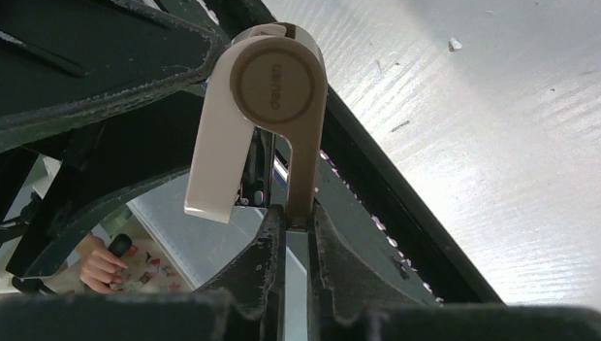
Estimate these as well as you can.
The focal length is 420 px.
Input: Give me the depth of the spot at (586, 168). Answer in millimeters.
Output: 148mm
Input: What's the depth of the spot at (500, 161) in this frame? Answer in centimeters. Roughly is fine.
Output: 17cm
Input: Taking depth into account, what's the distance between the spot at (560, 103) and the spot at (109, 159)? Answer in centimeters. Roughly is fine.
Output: 18cm
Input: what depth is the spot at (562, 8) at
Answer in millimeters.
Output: 127mm
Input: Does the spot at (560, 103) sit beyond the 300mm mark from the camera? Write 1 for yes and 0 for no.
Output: 0
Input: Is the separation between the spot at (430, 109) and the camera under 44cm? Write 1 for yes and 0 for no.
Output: 1
